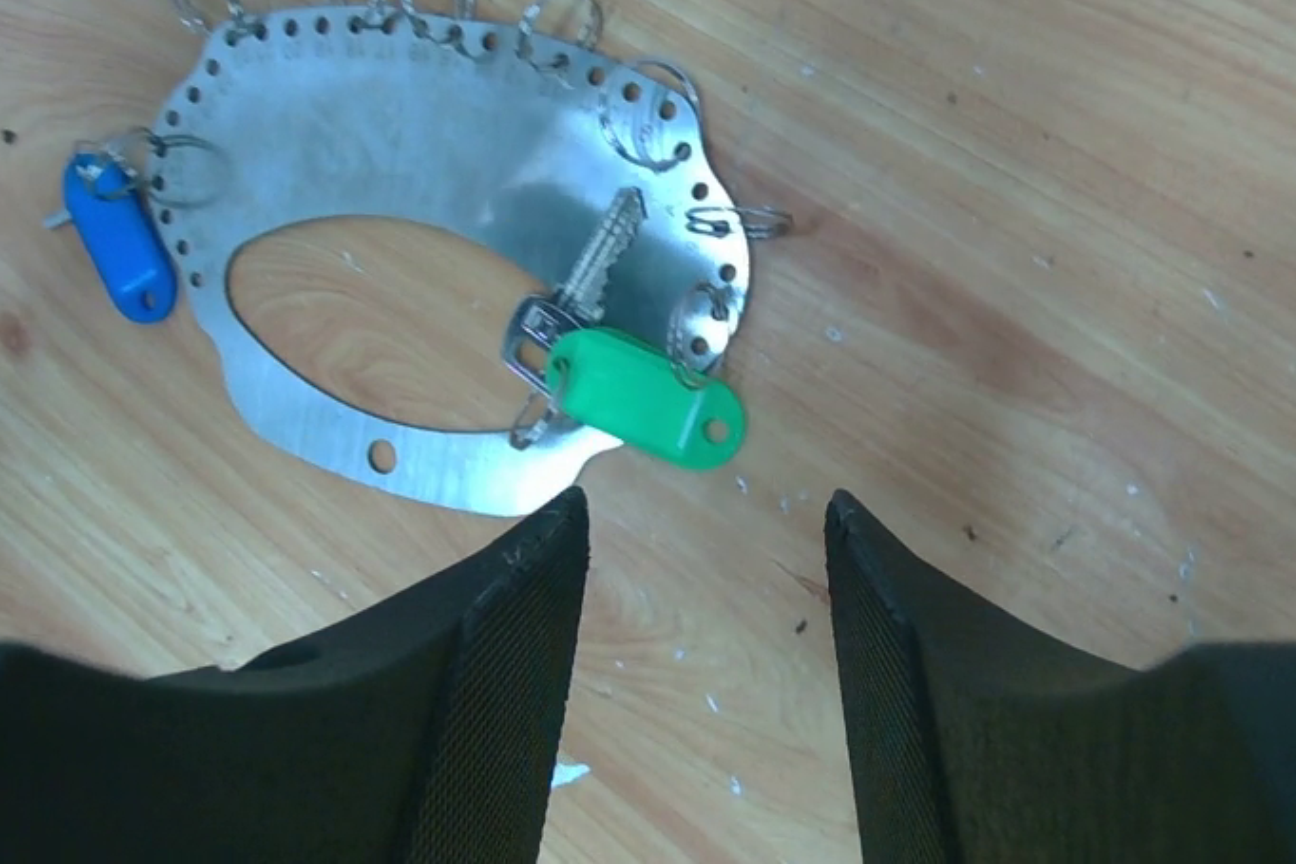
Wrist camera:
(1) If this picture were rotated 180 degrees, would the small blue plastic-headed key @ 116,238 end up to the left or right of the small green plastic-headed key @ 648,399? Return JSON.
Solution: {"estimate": "right"}
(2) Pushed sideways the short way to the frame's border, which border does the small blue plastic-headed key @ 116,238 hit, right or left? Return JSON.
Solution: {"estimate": "left"}
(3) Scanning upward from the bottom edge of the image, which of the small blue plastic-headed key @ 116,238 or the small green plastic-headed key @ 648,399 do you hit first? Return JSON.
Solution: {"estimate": "the small green plastic-headed key"}
